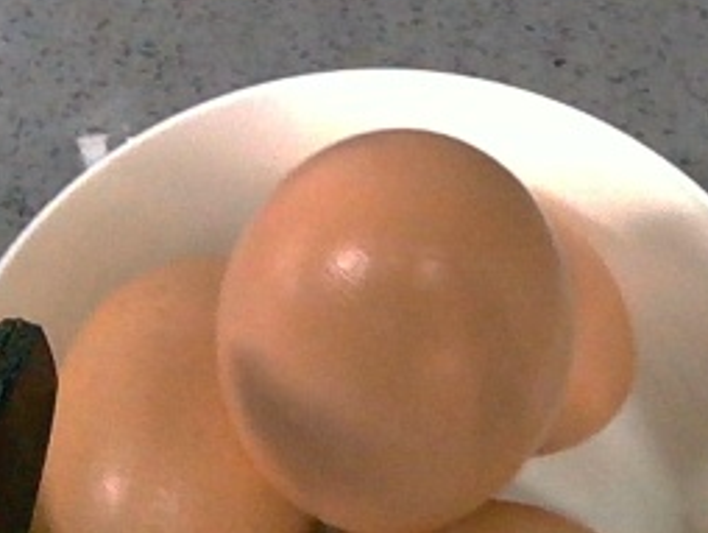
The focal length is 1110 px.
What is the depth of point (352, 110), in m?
0.179
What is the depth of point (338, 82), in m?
0.179
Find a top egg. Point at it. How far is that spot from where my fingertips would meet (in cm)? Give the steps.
Where the fingertips would meet: pixel (477, 353), depth ≈ 10.0 cm
Top egg: pixel (397, 313), depth ≈ 11.6 cm
Ahead = object depth - fingertip depth = 11.6 - 10.0 = 1.6 cm
Right of the fingertips ≈ -0.7 cm
Down from the fingertips ≈ 0.0 cm
Straight-line distance = √(ahead² + right² + down²) = √(1.6² + (-0.7)² + 0.0²) = 1.7 cm
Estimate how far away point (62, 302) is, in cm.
16.1
